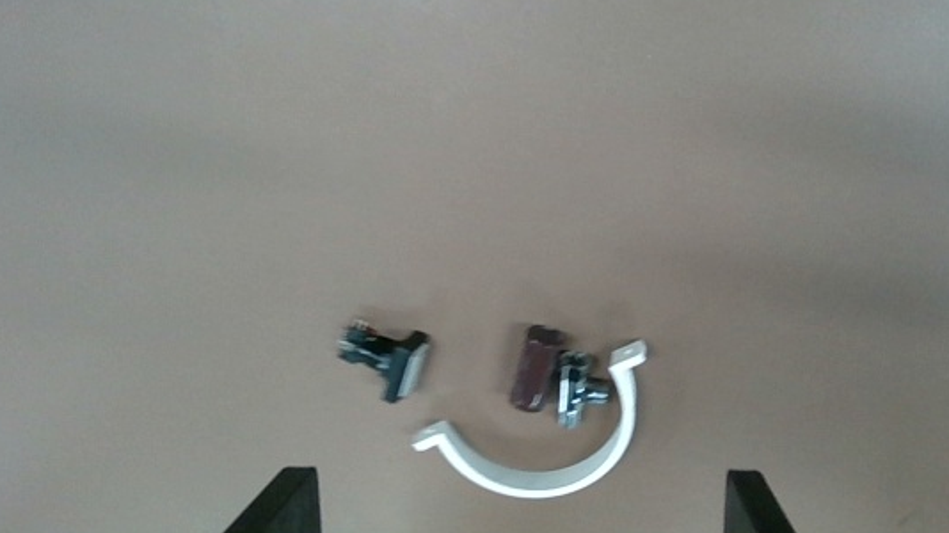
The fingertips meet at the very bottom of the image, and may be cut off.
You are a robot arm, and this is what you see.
For the fingers to line up with the black clip near [384, 357], the hand should shift 13 centimetres to the left.
The remaining forward travel before the fingers are even with the black clip near [384, 357] is 36 centimetres.
